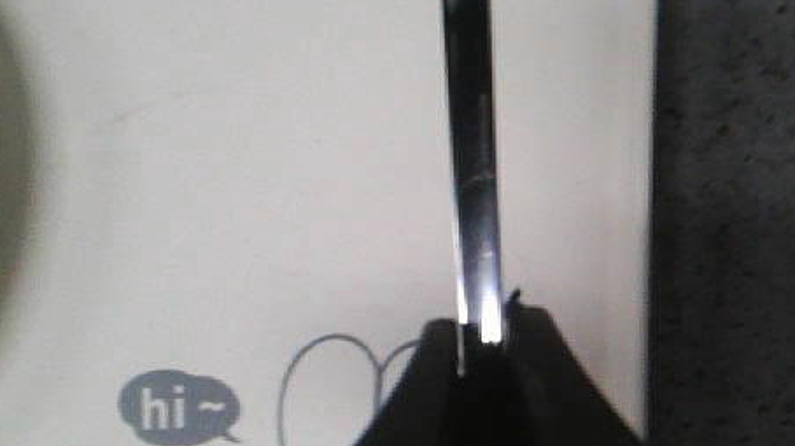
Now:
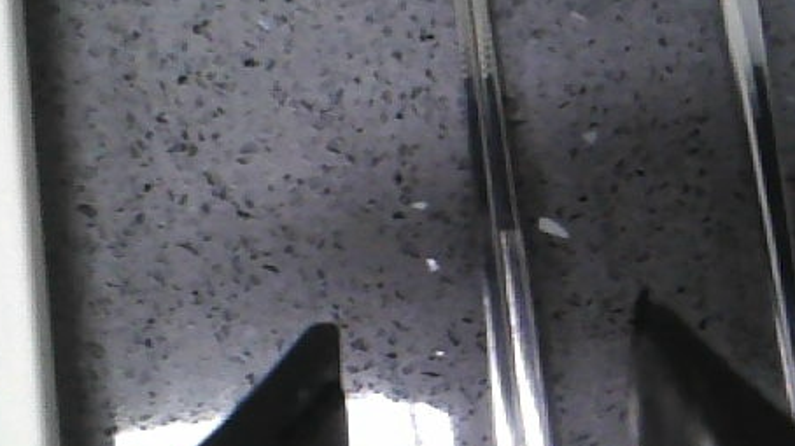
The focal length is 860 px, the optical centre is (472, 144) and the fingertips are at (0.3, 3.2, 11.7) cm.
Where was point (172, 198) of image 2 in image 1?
[759, 116]
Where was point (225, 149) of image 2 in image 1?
out of view
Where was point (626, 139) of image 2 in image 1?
out of view
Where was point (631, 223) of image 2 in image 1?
out of view
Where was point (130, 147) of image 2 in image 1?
[723, 64]
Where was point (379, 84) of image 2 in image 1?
out of view
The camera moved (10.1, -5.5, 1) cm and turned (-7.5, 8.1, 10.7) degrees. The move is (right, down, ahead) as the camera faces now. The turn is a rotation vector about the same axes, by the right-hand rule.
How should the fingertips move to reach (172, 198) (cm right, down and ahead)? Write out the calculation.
In image 1: (759, 116)
Lens distortion: small
With the camera's turn undone = (759, 116) rotated by (7.5, -8.1, -10.7) degrees = (613, -35)
Disparity in x = 613 - 172 = 441 px
Pixels from centre = 613 - 472 = 141 px
Depth = (focal length · move right - pixels from centre · move ahead) / disparity = (860 · 10.1 - 141 · 1) / 441 = (8686 - 141) / 441 = 8545 / 441 = 19.4 cm
Right of the camera = (x - centre x) · depth / focal length = (172 - 472) · 19.4 / 860 = -6.8 cm
Down from the camera = (y - centre y) · depth / focal length = (198 - 144) · 19.4 / 860 = 1.2 cm
Offset = (right, down, depth) - fingertips = (-6.8, 1.2, 19.4) - (0.3, 3.2, 11.7) = (-7.1, -2.0, 7.7) cm
Would the fingertips close on that exact spot? no
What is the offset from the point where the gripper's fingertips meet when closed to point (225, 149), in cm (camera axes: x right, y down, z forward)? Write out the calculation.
In image 1: out of view, so can't triangulate
Depth ≈ 19.7 cm
Right of the camera = (x - centre x) · depth / focal length = (225 - 472) · 19.7 / 860 = -5.7 cm
Down from the camera = (y - centre y) · depth / focal length = (149 - 144) · 19.7 / 860 = 0.1 cm
Offset = (right, down, depth) - fingertips = (-5.7, 0.1, 19.7) - (0.3, 3.2, 11.7) = (-6.0, -3.1, 8.0) cm
Would the fingertips close on that exact spot? no
